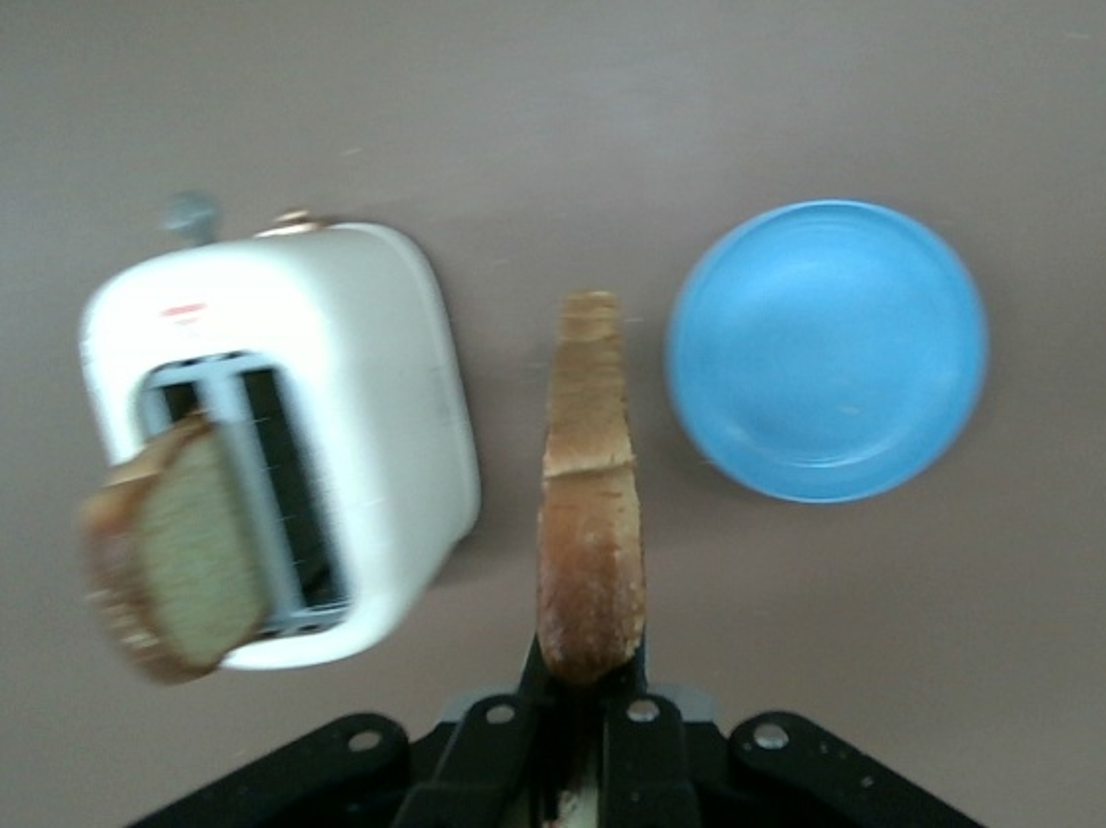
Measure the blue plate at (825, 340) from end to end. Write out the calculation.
Physical size ≈ 20.4 cm
Opposite edges: (667, 350), (984, 350)
Apparent size = 984 − 667 = 317 px
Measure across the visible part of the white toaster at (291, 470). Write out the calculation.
Physical size ≈ 21.6 cm
Opposite edges: (243, 241), (332, 659)
Apparent size = √((332 − 243)² + (659 − 241)²) = 427 px
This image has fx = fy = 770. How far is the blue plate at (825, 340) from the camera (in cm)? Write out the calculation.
Depth = focal length × physical size ÷ apparent size = 770 × 20.4 ÷ 317 = 49.6 cm
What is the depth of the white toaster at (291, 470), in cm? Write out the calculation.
Depth = focal length × physical size ÷ apparent size = 770 × 21.6 ÷ 427 = 39.0 cm
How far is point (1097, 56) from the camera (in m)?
0.47
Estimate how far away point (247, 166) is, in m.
0.50
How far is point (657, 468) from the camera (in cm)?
53.3
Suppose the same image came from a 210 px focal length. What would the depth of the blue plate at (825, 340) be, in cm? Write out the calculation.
Depth = focal length × physical size ÷ apparent size = 210 × 20.4 ÷ 317 = 13.5 cm
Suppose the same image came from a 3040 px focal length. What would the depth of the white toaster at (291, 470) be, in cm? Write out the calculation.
Depth = focal length × physical size ÷ apparent size = 3040 × 21.6 ÷ 427 = 153.8 cm
